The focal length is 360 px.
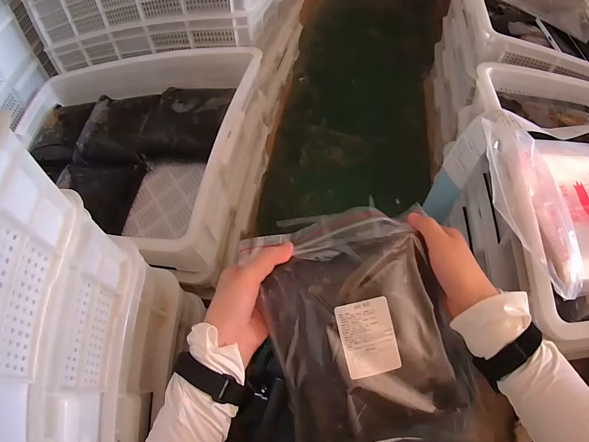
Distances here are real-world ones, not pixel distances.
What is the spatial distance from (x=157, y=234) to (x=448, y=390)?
0.496 metres

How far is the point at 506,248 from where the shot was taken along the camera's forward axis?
386mm

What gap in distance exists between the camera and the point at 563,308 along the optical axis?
0.968 ft

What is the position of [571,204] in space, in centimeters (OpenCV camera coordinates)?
(30.6, -3.0, 31.6)

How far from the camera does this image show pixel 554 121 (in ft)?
1.367

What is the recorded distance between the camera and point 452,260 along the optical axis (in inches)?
11.82

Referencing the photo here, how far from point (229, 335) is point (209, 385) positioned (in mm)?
48

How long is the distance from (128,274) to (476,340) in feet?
1.099

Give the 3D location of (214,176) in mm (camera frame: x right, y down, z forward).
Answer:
(-118, -66, 514)

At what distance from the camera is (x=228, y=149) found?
55.5 centimetres

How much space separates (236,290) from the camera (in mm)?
312

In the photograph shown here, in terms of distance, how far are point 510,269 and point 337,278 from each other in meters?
0.223

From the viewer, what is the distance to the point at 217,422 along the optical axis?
0.274m

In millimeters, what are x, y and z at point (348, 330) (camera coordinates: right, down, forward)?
(46, 97, 306)

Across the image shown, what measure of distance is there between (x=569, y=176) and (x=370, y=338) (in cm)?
30.6

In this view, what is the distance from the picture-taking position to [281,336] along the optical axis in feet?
1.030

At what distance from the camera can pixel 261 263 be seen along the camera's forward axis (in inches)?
12.97
